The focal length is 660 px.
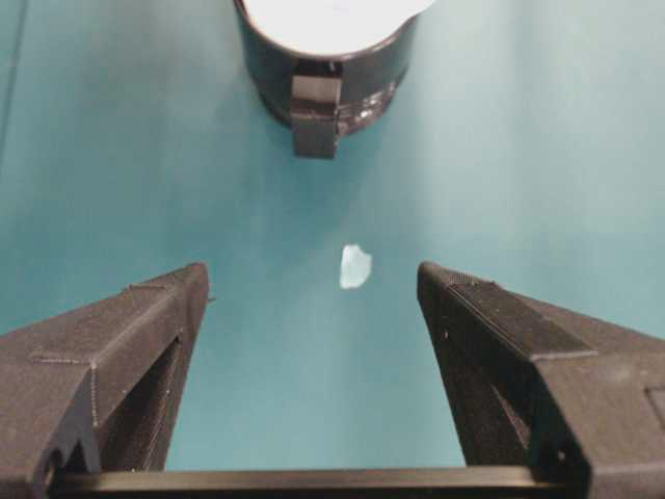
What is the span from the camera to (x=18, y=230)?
0.906 ft

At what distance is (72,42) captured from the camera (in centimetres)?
30.6

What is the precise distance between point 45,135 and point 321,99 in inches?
5.36

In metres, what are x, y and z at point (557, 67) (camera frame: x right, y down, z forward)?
(0.108, -0.081, 0.301)

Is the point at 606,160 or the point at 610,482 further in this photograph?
the point at 606,160

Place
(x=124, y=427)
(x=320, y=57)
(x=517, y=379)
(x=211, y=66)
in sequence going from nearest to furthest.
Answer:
(x=517, y=379) < (x=124, y=427) < (x=320, y=57) < (x=211, y=66)

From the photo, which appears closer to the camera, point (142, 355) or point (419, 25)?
point (142, 355)

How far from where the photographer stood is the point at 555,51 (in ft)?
0.998

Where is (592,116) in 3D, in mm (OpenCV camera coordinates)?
(121, -57, 293)

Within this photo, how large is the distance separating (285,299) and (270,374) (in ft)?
0.099

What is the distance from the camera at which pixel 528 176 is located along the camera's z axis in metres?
0.284

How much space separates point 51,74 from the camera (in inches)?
11.83

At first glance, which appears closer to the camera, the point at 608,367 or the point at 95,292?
the point at 608,367

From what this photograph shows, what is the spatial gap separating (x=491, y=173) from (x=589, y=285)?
0.201 feet

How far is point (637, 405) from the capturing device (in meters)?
0.079

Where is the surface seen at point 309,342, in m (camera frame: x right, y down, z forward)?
(-0.004, 0.038, 0.261)

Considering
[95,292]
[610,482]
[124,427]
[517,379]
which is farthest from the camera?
[95,292]

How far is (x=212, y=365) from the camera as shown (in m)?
0.258

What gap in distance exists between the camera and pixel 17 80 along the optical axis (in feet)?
0.982

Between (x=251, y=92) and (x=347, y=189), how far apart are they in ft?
0.209

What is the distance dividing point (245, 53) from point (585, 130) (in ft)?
0.497

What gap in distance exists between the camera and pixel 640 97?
0.296 m

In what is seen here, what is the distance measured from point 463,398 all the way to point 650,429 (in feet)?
0.196
